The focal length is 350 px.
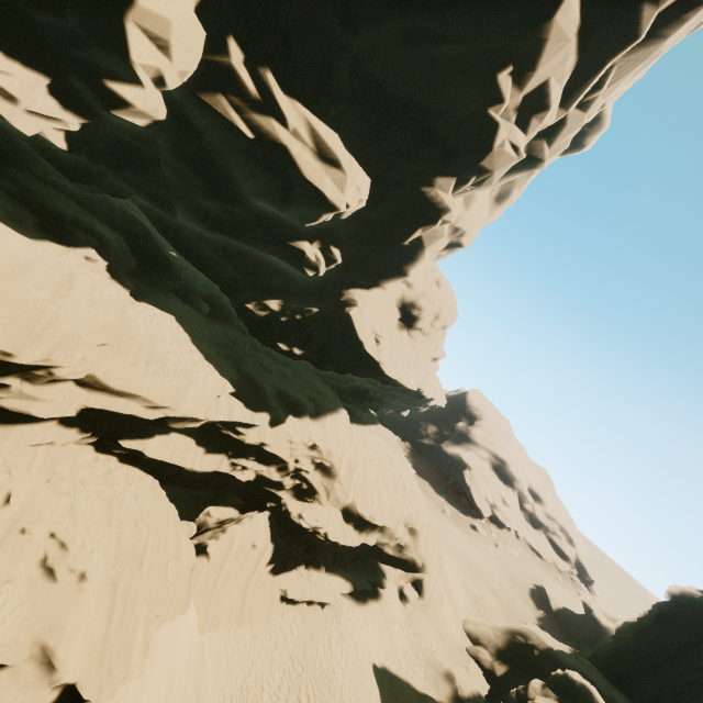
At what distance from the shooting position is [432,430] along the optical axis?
7806cm

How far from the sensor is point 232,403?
16.7 m

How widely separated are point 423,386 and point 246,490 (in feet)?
40.9

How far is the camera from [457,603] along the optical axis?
34.1 metres

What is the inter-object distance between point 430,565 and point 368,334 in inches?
690

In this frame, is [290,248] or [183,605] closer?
[183,605]

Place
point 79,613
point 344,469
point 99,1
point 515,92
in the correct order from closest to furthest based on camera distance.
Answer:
point 99,1, point 79,613, point 515,92, point 344,469

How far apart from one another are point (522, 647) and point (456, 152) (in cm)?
2728

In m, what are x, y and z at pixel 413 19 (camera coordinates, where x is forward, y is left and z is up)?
(13.14, -2.32, 12.42)

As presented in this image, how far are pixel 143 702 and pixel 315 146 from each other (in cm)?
1960

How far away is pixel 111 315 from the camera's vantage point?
472 inches

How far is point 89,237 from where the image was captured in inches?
536

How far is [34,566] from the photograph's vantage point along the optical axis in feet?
27.9

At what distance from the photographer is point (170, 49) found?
8914mm

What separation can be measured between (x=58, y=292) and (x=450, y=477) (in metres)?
66.4

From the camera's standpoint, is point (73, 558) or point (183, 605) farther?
point (183, 605)

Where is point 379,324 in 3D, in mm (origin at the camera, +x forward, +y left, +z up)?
(21312, -1698, 1632)

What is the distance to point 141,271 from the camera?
18.6 metres

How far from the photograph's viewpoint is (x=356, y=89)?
14.6m

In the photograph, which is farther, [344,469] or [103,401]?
[344,469]

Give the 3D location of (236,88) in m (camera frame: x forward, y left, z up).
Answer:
(11.41, 3.72, 8.54)

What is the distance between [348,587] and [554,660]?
12042 mm

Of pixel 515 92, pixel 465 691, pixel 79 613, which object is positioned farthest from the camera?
pixel 465 691
